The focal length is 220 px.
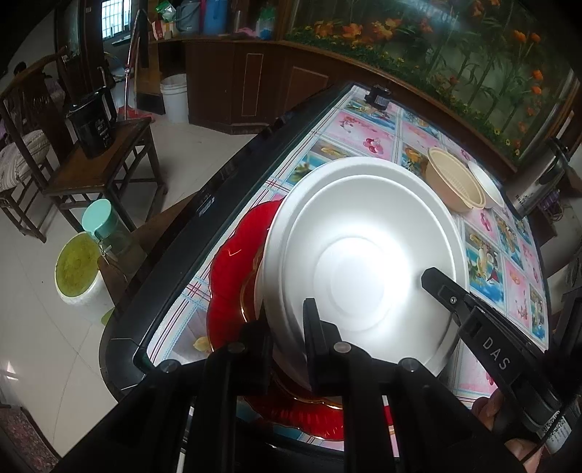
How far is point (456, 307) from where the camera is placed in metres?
0.107

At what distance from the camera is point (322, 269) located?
0.146 metres

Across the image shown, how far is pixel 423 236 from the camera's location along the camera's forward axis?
15.1 centimetres

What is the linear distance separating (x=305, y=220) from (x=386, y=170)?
0.068 meters

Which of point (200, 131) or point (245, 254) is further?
point (200, 131)

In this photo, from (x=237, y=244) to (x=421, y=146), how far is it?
0.473m

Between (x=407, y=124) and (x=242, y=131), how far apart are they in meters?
1.267

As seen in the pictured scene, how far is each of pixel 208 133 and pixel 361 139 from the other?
1.415 m

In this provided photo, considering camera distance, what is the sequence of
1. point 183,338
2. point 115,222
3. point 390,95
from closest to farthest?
point 183,338
point 115,222
point 390,95

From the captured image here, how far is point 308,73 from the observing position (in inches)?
40.87

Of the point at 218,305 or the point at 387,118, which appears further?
the point at 387,118

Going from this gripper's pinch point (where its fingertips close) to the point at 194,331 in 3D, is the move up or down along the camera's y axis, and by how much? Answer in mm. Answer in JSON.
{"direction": "down", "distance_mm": 33}

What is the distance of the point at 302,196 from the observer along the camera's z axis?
114 mm

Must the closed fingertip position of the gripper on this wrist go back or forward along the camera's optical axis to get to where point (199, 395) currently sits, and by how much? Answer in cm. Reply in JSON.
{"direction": "back", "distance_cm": 7.9}

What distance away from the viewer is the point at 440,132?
0.497 meters

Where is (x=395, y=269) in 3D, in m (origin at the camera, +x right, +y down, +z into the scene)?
(0.084, 0.018, 0.162)

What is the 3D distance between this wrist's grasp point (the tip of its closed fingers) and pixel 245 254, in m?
0.050

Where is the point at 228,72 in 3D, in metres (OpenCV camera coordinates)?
(-0.364, -1.062, 1.032)

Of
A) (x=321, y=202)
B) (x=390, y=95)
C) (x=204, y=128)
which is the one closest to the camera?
(x=321, y=202)

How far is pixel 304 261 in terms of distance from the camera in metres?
0.134

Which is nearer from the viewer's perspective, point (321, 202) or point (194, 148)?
point (321, 202)

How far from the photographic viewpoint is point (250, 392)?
0.212 feet

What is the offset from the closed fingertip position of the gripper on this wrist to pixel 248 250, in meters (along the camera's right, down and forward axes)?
(-0.028, -0.032, 0.031)

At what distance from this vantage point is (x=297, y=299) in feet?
0.404

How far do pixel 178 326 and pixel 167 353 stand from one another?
2.5cm

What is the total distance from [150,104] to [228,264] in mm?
2157

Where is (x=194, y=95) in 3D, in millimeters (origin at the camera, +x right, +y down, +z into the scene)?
(-667, -1070, 1230)
